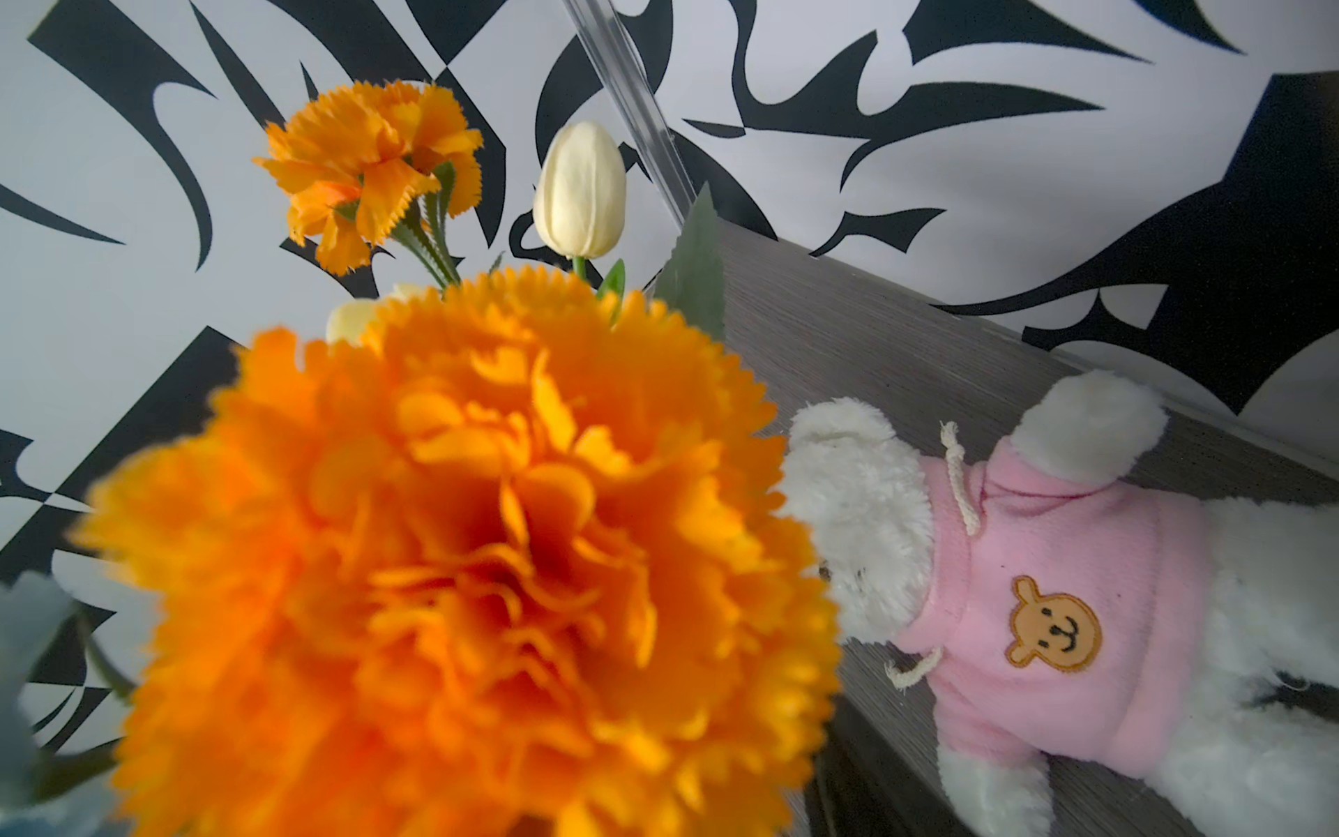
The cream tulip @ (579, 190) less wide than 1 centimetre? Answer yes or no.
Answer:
No.
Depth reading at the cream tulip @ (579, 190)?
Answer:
That's 17.0 centimetres.
